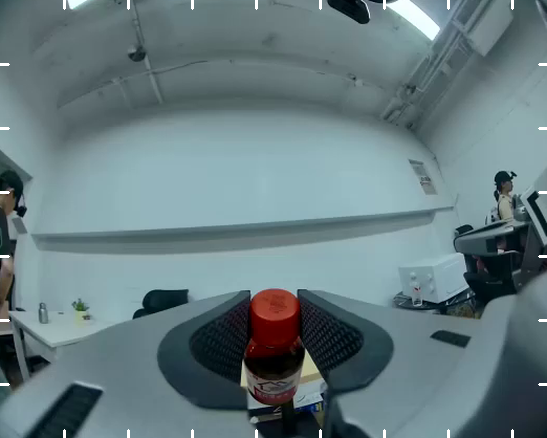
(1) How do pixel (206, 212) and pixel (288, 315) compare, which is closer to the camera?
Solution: pixel (288, 315)
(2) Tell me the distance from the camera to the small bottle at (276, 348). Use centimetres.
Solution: 9.3
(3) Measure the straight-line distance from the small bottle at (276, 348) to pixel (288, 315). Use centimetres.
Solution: 2.8
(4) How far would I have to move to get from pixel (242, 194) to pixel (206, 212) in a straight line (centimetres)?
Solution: 29.1
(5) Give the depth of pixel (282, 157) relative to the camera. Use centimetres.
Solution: 136.5
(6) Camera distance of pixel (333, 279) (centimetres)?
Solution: 119.5
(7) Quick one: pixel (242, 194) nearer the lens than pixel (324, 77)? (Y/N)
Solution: Y
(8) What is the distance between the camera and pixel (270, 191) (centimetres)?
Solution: 121.3
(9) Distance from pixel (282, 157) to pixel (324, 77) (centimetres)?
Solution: 129.8
